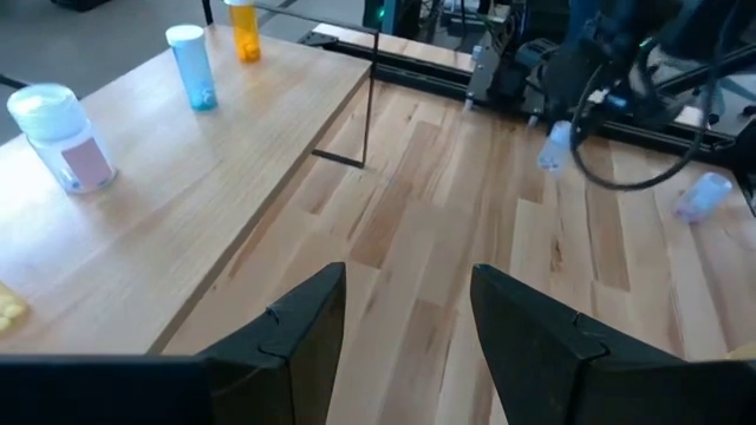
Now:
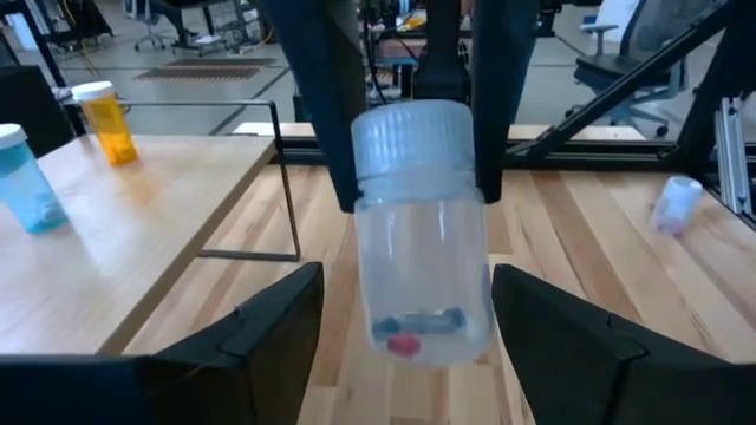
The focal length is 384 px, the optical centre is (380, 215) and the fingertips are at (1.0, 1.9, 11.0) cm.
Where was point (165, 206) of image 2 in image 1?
[287, 109]
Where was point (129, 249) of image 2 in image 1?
[266, 140]
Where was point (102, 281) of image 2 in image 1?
[249, 163]
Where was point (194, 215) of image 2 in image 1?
[309, 123]
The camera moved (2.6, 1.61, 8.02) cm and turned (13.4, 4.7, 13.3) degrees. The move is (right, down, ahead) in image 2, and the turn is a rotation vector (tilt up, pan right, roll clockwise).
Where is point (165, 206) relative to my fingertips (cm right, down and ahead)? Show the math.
Same point in image 1: (287, 109)
Lens distortion: small
With the camera's turn undone = (287, 109) rotated by (-13.4, -4.7, -13.3) degrees = (245, 227)
Parallax in x = 245 − 165 = 80 px
Pixels from centre = 245 − 380 = -135 px
Depth = (focal length × move right − pixels from centre × move ahead) / parallax = (384 × 2.6 − (-135) × 8.02) / 80 = (998.4 − (-1082.7)) / 80 = 2081.1 / 80 = 26.0 cm
Right of the camera ≈ -14.7 cm
Down from the camera ≈ -0.7 cm
From the fingertips = (right, down, depth) − fingertips = (-14.7, -0.7, 26.0) − (1.0, 1.9, 11.0) = (-15.7, -2.6, 15.0) cm
If I closed now, would that point be between the fingertips? no
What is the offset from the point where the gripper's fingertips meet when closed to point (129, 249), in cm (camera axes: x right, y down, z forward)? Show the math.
Same point in image 1: (266, 140)
Lens distortion: small
With the camera's turn undone = (266, 140) rotated by (-13.4, -4.7, -13.3) degrees = (228, 262)
Parallax in x = 228 − 129 = 99 px
Pixels from centre = 228 − 380 = -152 px
Depth = (focal length × move right − pixels from centre × move ahead) / parallax = (384 × 2.6 − (-152) × 8.02) / 99 = (998.4 − (-1219.04)) / 99 = 2217.44 / 99 = 22.4 cm
Right of the camera ≈ -14.8 cm
Down from the camera ≈ 2.0 cm
From the fingertips = (right, down, depth) − fingertips = (-14.8, 2.0, 22.4) − (1.0, 1.9, 11.0) = (-15.8, 0.1, 11.4) cm
If I closed now, would that point be between the fingertips? no
